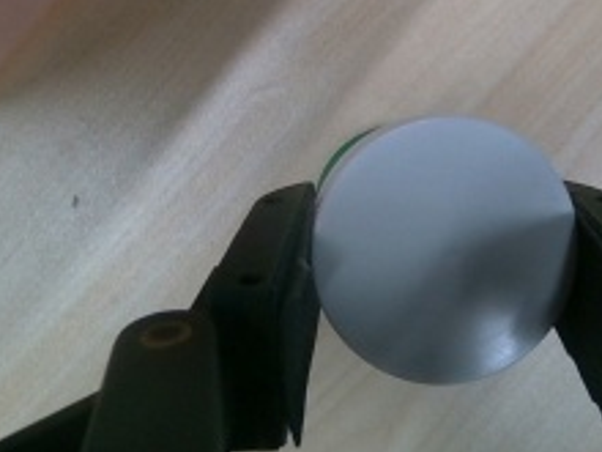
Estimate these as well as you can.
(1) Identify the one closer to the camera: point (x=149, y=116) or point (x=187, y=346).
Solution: Point (x=187, y=346)
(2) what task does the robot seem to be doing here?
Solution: Gripping or picking up a round object
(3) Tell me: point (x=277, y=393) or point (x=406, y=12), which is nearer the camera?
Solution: Point (x=277, y=393)
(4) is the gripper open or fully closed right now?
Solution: Partly open, jaws on either side of an object
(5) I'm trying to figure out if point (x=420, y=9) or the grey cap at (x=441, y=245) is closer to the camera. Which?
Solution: The grey cap at (x=441, y=245)
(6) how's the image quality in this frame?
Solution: It's low-resolution and a bit soft, but the main shapes are still clear.
